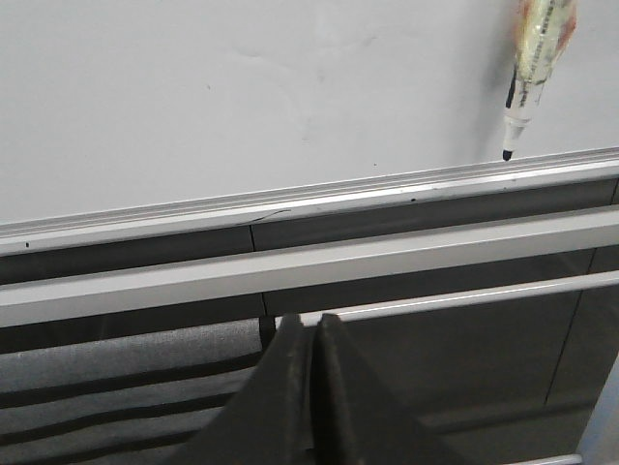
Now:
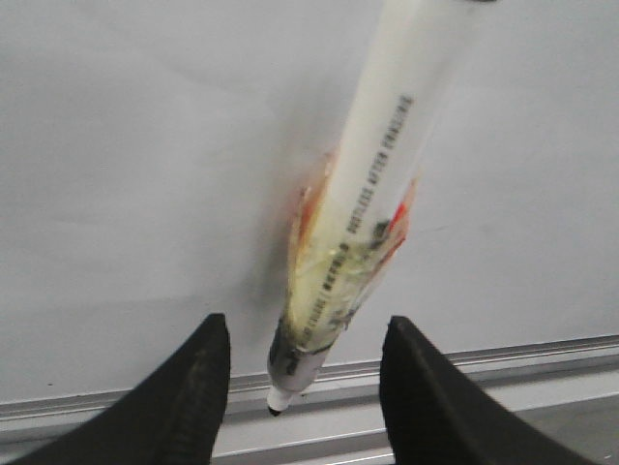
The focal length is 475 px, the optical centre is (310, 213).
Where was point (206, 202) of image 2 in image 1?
[468, 12]
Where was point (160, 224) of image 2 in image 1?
[444, 29]
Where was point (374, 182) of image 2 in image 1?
out of view
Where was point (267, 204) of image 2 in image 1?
[498, 11]
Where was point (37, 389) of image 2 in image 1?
[365, 166]
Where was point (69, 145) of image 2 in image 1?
out of view
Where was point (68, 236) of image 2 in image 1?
[402, 41]
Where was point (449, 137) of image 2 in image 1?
out of view
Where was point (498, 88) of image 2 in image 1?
out of view
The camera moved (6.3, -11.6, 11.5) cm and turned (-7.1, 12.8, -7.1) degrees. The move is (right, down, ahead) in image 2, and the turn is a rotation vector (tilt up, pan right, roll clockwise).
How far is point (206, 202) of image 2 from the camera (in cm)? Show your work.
In image 1: (468, 12)
Lens distortion: small
Corrected for the turn = (468, 12) rotated by (7.1, -12.8, 7.1) degrees = (389, -33)
Shift in y = -33 − 202 = -235 px
Pixels from centre = -33 − 213 = -246 px
Depth = (focal length × move down − pixels from centre × move ahead) ÷ shift = (475 × (-11.6) − (-246) × 11.5) ÷ (-235) = (-5510 − (-2829)) ÷ (-235) = -2681 ÷ (-235) = 11.4 cm
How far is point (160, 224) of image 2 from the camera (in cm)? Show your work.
In image 1: (444, 29)
Lens distortion: small
Corrected for the turn = (444, 29) rotated by (7.1, -12.8, 7.1) degrees = (364, -21)
Shift in y = -21 − 224 = -245 px
Pixels from centre = -21 − 213 = -234 px
Depth = (focal length × move down − pixels from centre × move ahead) ÷ shift = (475 × (-11.6) − (-234) × 11.5) ÷ (-245) = (-5510 − (-2691)) ÷ (-245) = -2819 ÷ (-245) = 11.5 cm
